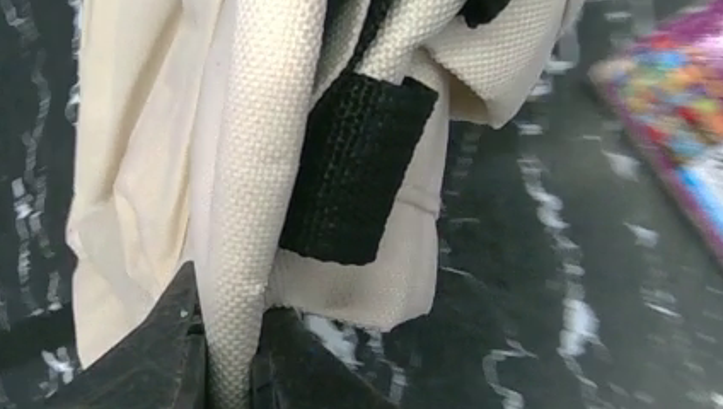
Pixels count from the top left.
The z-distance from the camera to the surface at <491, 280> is 39.0 cm.
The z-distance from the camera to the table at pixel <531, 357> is 38.6 cm.
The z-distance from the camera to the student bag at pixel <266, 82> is 9.1 cm.
